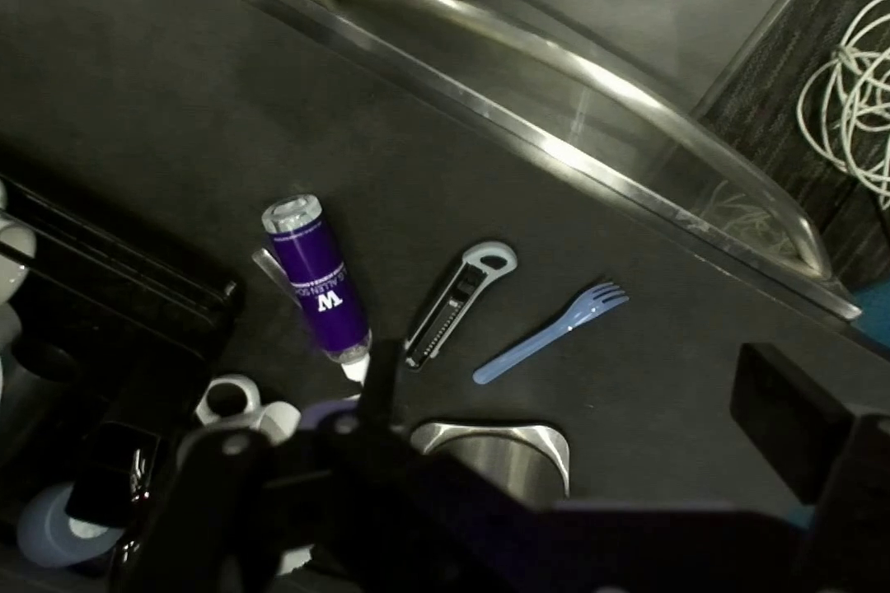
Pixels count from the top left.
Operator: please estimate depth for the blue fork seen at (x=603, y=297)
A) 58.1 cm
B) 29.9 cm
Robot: A) 58.1 cm
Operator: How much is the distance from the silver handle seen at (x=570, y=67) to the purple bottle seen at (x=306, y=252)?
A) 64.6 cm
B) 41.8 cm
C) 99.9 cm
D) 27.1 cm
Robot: D) 27.1 cm
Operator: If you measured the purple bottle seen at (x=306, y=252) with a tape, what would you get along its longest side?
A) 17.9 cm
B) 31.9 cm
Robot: A) 17.9 cm
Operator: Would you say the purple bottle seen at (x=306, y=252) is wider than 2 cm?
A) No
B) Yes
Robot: B) Yes
